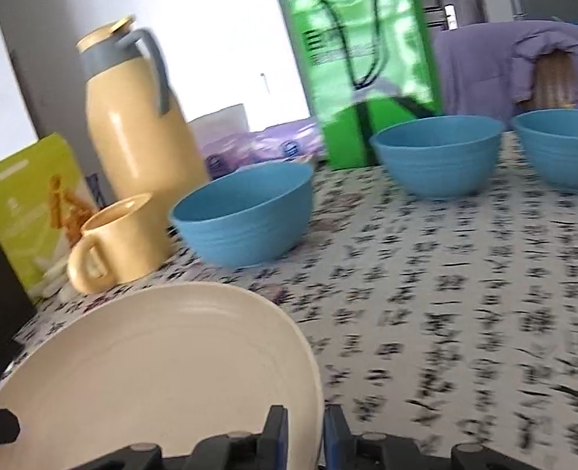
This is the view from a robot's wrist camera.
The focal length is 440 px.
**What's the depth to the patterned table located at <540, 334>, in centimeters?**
24.5 centimetres or so.

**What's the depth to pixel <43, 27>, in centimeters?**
335.5 centimetres or so.

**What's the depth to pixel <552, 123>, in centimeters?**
46.5 centimetres or so.

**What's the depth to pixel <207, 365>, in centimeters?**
21.1 centimetres or so.

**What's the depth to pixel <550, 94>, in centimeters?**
98.6 centimetres or so.

